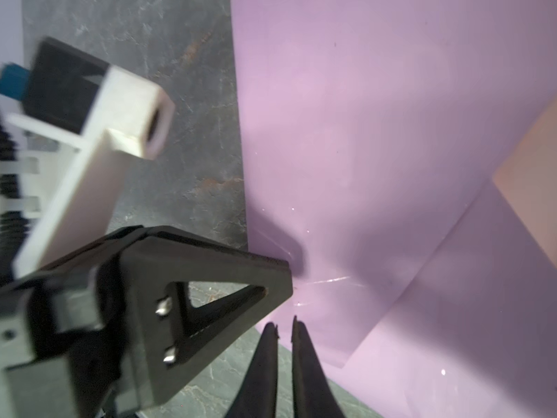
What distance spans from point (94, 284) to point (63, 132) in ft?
0.192

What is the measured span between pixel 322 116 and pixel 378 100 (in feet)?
0.092

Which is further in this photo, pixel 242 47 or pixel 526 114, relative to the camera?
pixel 242 47

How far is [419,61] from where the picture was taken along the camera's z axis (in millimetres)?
100

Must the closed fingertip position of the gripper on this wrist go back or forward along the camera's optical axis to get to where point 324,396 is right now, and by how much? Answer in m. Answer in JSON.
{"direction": "back", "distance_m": 0.036}

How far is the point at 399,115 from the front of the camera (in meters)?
0.106

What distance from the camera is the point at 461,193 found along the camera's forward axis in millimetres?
100

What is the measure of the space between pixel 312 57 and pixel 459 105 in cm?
7.3

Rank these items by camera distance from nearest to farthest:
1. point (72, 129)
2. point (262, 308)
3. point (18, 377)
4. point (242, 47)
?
point (18, 377), point (72, 129), point (262, 308), point (242, 47)

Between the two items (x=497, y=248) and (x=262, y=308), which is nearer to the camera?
(x=497, y=248)

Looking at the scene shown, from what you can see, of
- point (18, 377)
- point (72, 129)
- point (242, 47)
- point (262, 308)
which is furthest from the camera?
point (242, 47)

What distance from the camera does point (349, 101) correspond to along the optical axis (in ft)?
0.379

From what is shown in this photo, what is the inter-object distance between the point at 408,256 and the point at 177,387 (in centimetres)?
12.2

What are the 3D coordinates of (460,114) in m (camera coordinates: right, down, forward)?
(0.076, -0.037, 0.096)

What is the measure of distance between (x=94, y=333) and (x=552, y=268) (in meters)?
0.174

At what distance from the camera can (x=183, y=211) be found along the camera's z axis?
0.205 meters

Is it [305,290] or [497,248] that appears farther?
[305,290]

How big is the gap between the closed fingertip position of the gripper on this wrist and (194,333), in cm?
5.3

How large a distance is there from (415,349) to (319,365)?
0.078 m

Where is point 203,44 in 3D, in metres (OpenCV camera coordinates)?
(-0.056, -0.117, 0.176)

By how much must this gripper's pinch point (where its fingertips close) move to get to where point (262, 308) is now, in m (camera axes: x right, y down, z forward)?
(-0.009, 0.001, 0.030)

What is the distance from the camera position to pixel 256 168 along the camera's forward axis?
6.18 inches

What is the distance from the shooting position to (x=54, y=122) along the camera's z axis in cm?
9.3

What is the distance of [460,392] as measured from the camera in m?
0.110

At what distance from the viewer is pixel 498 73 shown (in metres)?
0.089

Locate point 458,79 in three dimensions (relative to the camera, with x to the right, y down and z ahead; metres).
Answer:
(0.075, -0.051, 0.094)

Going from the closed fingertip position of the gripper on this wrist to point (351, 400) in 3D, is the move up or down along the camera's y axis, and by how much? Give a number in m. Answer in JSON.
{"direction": "down", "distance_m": 0.057}
